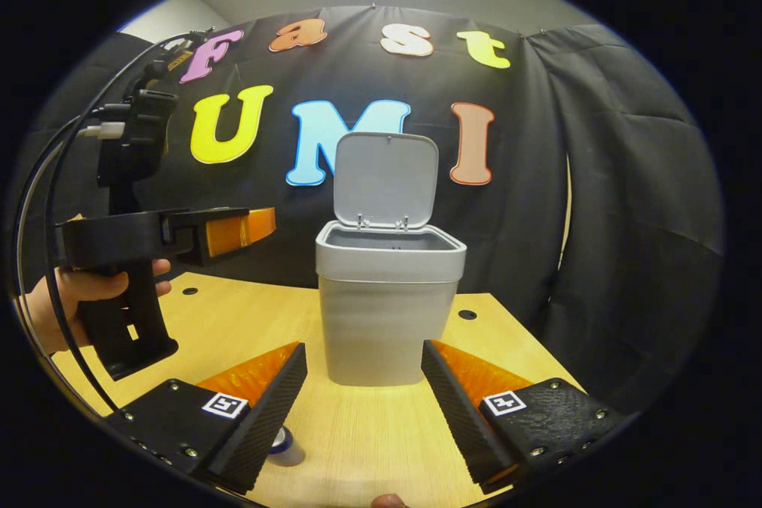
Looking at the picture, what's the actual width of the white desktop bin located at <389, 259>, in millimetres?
184 millimetres
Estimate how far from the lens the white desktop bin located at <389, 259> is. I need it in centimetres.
27.4 centimetres
